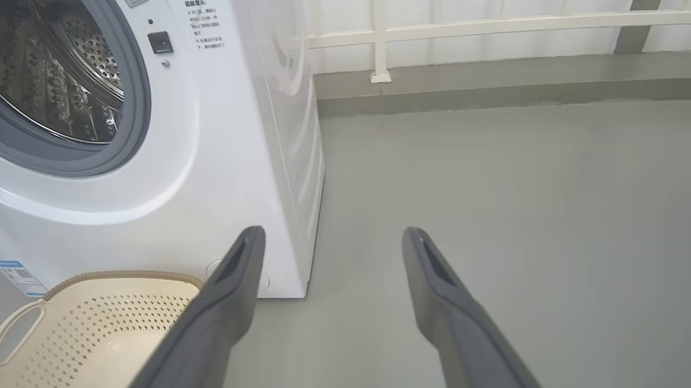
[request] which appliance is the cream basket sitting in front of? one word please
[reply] washer
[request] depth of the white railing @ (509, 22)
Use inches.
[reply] 41.7 inches
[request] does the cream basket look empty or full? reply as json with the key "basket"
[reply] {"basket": "empty"}
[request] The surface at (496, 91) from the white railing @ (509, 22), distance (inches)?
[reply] 8.6 inches
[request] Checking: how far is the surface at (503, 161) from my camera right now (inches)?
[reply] 33.8 inches
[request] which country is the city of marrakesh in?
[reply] morocco
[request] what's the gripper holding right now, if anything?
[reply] nothing, it's empty
